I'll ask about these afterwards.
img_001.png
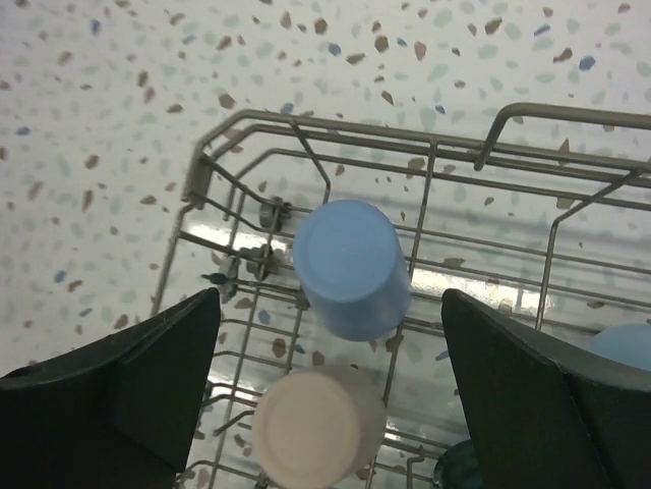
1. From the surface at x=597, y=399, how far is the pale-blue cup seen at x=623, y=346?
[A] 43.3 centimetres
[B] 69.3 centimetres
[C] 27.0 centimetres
C
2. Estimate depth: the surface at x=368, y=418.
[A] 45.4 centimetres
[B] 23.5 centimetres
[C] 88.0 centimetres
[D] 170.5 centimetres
B
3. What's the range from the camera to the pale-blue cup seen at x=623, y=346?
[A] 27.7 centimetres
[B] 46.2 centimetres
A
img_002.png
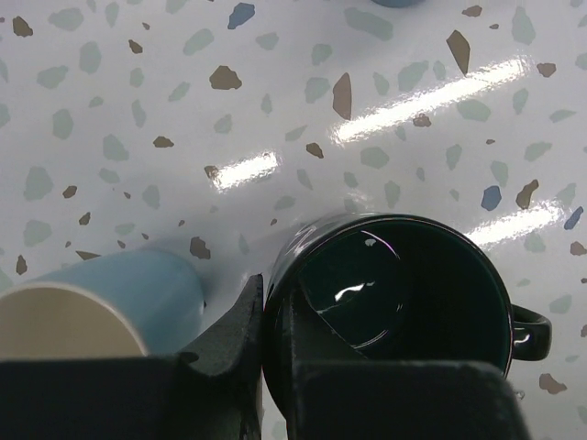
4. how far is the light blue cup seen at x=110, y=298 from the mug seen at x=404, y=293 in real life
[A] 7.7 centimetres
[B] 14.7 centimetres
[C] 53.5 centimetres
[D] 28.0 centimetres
B
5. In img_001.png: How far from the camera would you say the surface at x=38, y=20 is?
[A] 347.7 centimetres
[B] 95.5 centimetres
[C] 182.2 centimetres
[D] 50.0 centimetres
D
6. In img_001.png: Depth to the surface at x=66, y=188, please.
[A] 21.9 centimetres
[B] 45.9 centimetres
B
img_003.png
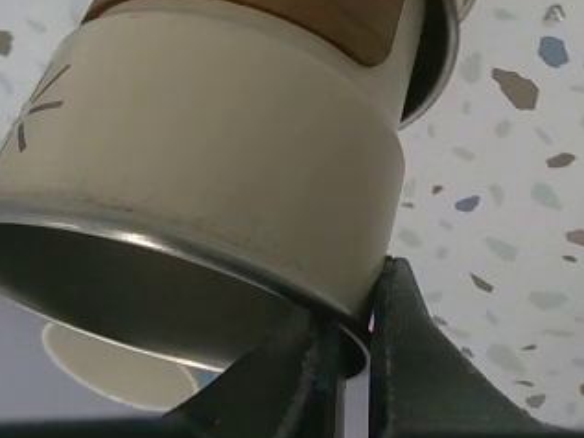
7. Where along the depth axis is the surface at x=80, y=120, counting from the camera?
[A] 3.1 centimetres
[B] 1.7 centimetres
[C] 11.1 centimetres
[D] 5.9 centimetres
C
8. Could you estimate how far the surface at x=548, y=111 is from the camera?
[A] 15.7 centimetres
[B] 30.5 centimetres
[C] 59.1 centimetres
B
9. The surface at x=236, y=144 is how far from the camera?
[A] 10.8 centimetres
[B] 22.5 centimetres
A
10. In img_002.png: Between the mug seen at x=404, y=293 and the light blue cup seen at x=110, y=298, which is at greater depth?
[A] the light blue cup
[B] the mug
B
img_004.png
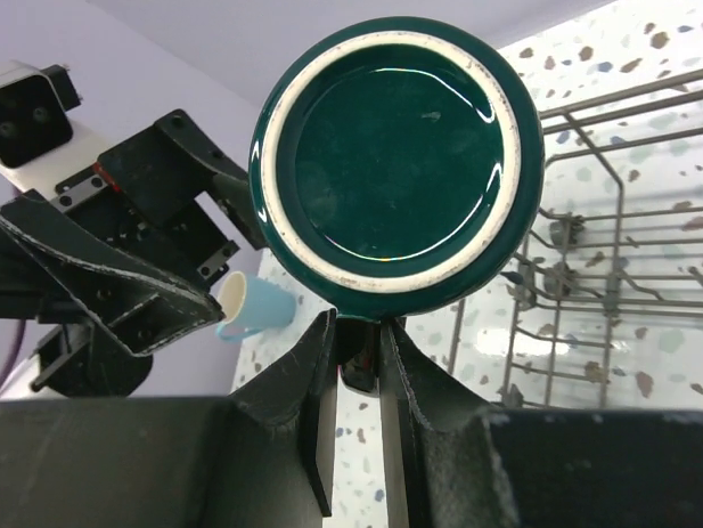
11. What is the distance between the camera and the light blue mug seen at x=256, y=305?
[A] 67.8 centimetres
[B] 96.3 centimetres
A
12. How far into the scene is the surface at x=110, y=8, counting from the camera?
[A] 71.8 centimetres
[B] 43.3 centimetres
A
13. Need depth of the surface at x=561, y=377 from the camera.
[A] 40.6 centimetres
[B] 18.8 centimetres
A
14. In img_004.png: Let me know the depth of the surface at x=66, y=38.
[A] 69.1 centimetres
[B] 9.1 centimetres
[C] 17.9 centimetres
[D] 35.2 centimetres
A
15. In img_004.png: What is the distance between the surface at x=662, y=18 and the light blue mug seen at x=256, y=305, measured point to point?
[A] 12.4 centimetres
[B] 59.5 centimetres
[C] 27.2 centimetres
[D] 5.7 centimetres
B
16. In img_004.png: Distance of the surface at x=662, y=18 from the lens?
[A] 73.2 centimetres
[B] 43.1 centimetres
B
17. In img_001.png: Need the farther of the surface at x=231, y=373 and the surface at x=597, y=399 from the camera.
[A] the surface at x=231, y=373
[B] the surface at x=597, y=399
A
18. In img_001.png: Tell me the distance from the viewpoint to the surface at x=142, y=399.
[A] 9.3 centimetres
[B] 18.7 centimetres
A
